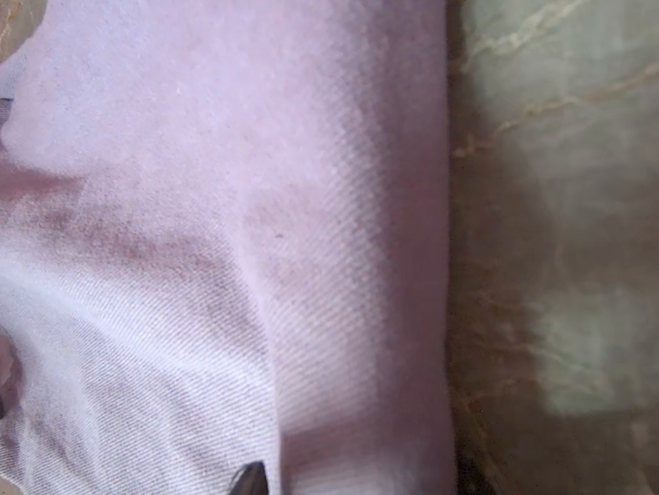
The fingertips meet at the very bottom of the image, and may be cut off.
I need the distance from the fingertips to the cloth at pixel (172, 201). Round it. 3 inches
